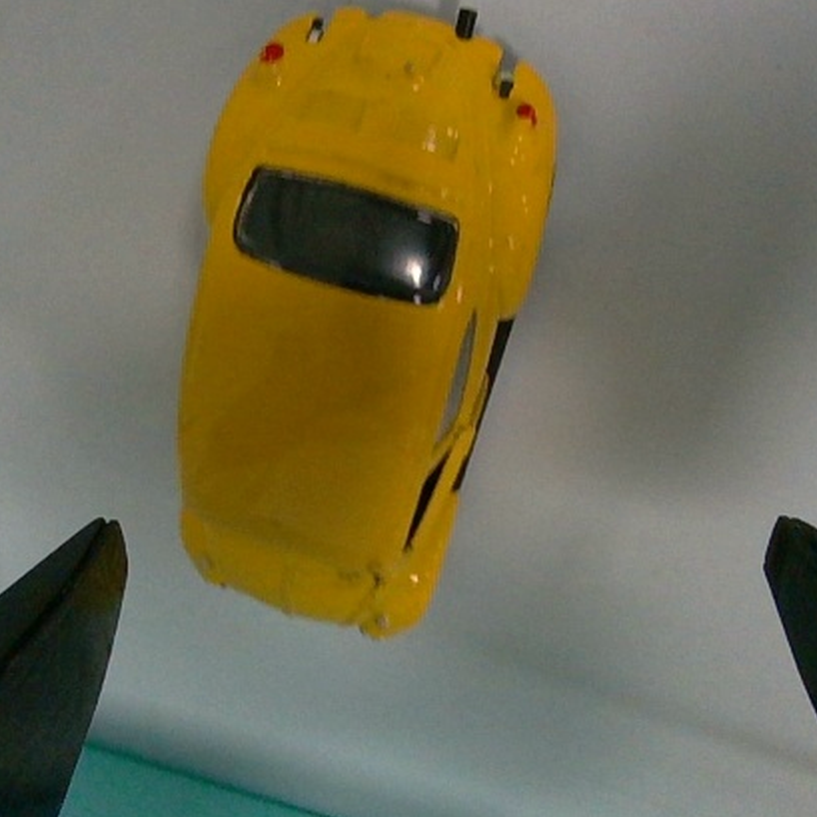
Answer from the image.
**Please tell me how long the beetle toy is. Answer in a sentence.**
I'd guess 0.086 m.

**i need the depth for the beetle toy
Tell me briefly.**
Somewhere near 0.088 m.

